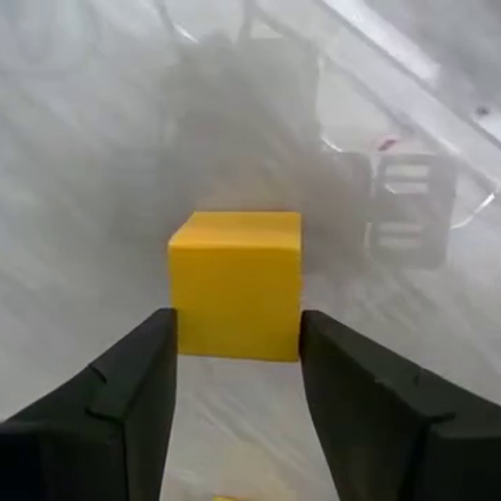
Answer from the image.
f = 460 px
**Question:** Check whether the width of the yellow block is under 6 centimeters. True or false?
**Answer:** True.

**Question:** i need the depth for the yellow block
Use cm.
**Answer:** 10.4 centimeters.

